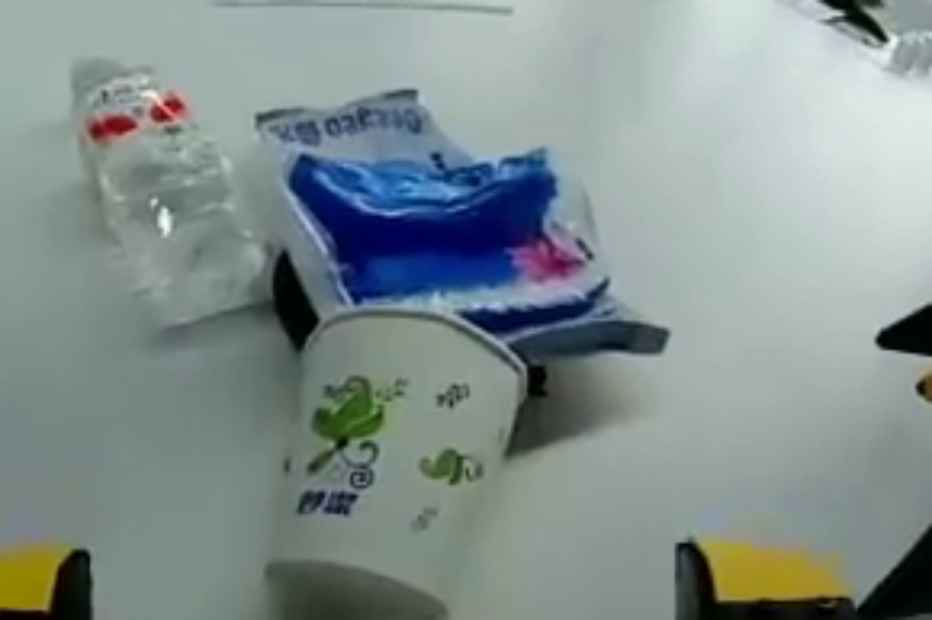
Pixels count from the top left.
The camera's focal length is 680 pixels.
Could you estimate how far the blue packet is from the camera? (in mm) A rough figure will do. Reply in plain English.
It's roughly 266 millimeters from the lens.
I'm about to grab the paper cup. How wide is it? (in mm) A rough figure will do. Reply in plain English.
I'd say 59 millimeters.
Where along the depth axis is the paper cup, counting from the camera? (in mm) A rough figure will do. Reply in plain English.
173 millimeters from the camera.
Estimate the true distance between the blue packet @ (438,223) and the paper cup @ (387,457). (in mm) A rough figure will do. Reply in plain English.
I get 116 millimeters.
